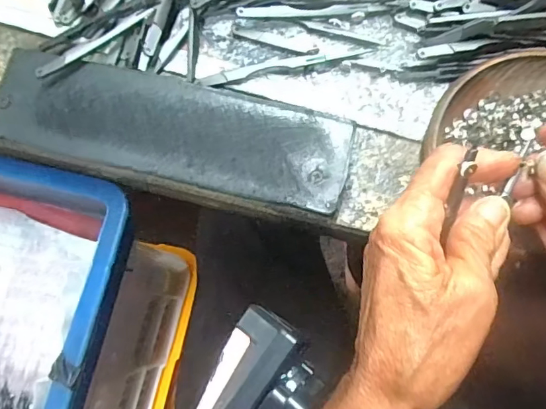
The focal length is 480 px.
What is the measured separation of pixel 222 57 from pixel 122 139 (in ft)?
0.265

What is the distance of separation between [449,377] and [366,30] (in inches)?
8.25

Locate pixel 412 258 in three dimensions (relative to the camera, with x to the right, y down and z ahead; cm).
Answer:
(5.5, 2.1, 18.7)

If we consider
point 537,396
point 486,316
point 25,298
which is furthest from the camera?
point 25,298

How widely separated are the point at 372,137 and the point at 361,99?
0.98 inches

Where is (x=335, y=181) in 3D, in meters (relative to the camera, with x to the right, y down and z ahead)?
(0.035, -0.013, 0.265)

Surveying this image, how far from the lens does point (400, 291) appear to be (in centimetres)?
18.9

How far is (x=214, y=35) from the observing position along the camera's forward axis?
0.300 m

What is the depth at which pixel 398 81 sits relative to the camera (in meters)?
0.287

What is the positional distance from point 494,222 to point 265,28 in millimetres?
180

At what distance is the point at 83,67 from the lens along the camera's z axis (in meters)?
0.289

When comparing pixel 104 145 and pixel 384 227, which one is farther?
pixel 104 145

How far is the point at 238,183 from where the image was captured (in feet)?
0.877

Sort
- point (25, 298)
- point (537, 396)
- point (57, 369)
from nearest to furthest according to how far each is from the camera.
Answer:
point (57, 369), point (537, 396), point (25, 298)

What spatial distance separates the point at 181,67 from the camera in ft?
0.962

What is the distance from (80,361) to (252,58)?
0.719 ft

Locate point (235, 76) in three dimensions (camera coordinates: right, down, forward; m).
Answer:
(-0.023, -0.078, 0.288)

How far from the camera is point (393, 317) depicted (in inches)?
7.41

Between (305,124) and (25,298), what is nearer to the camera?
(305,124)

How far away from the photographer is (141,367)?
0.540m

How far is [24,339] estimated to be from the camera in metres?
0.372

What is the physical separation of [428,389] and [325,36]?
0.694 feet

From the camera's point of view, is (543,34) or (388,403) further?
(543,34)
